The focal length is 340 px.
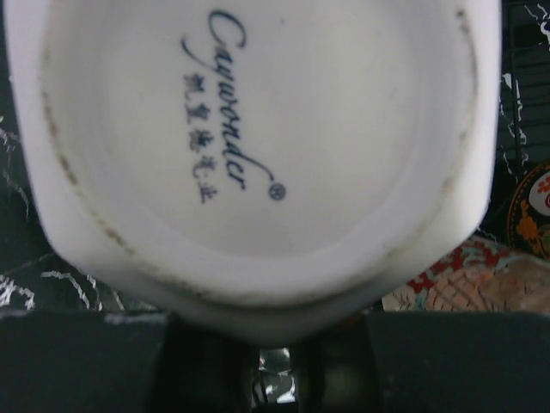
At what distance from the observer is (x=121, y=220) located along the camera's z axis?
6.5cm

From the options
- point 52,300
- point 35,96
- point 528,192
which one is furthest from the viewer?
point 52,300

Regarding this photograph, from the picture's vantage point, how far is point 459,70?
0.224 ft

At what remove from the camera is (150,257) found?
6.4cm

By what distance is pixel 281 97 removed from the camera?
2.83 inches

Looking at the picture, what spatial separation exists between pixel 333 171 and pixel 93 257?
0.169ft

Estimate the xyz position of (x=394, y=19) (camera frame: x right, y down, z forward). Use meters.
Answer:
(0.024, -0.040, 0.070)

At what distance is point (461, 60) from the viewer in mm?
68

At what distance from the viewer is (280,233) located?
0.228 feet

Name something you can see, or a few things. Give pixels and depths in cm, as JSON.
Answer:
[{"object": "cream cup", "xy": [258, 147], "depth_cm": 7.1}]

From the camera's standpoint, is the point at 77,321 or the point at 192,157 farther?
the point at 192,157

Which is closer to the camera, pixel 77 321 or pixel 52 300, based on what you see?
pixel 77 321

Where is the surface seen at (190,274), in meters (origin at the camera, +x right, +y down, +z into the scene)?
(-0.017, 0.012, 0.064)

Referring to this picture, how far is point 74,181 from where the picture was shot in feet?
0.207

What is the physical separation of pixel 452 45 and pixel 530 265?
140 mm

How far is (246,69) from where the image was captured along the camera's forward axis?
71 mm

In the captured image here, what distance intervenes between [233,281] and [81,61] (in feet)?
0.168
